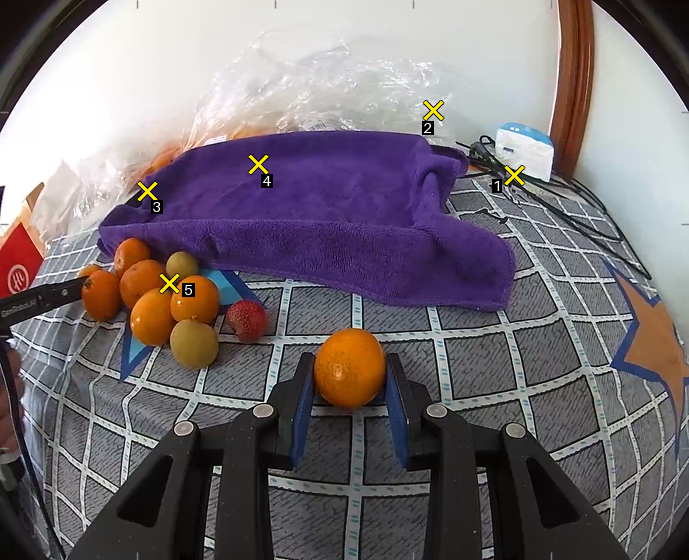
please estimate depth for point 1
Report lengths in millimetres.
Approx. 278 millimetres.
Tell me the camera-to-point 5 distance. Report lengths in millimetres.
Approx. 161 millimetres.
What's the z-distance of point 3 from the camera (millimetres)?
Approx. 234 millimetres.
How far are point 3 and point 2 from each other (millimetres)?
Approx. 401 millimetres.
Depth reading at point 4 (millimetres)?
Approx. 294 millimetres.
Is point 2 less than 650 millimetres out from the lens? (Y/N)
Y.
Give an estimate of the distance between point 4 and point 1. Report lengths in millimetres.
Approx. 335 millimetres.
